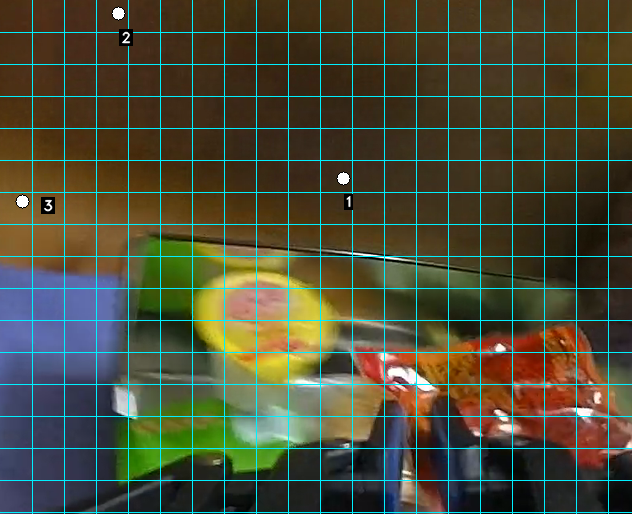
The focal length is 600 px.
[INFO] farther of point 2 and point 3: point 3
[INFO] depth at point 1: 12.4 inches
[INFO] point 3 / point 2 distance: 4.4 inches
